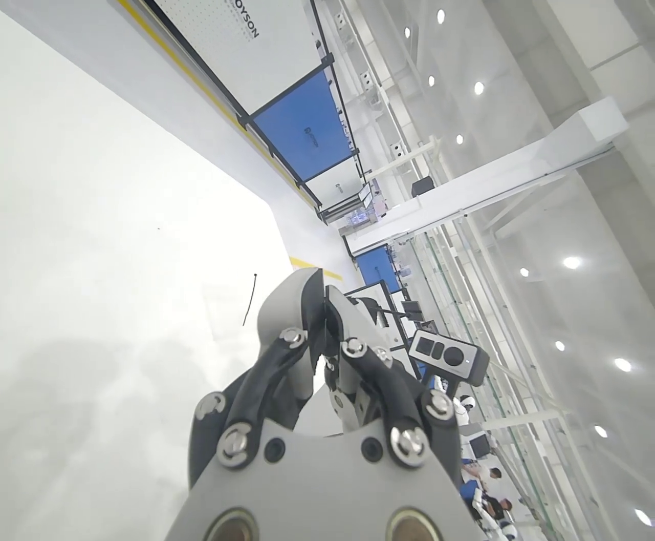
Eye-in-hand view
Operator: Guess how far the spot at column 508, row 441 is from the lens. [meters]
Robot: 4.47
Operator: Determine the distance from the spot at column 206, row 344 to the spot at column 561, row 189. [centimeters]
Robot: 405
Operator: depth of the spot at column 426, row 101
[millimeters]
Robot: 4354
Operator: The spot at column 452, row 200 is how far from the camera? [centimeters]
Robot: 299
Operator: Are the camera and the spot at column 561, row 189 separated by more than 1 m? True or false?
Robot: true
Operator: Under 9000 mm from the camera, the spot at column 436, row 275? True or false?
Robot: true
